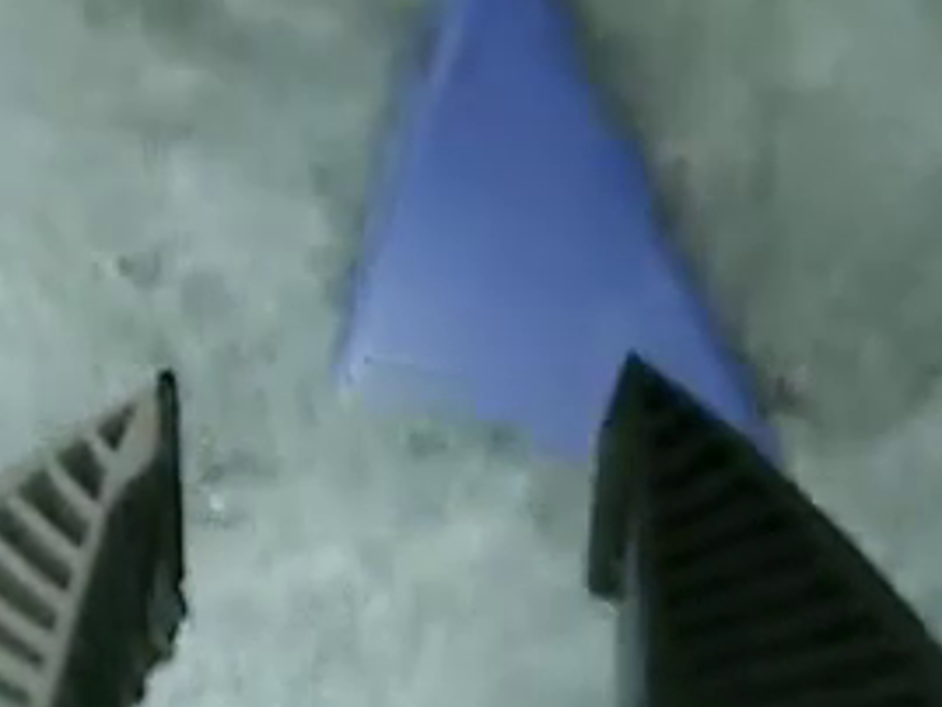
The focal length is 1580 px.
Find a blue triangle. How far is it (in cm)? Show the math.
Location: (523, 267)
Edges: (351, 313), (642, 167)
Span in pixels = √((642 - 351)² + (313 - 167)²) = 326 px
Real span ≈ 3.2 cm
Depth = focal length × real span / span in pixels = 1580 × 3.2 / 326 = 15.5 cm
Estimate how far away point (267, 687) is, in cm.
17.3
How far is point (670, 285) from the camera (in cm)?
15.6
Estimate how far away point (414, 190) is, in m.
0.154
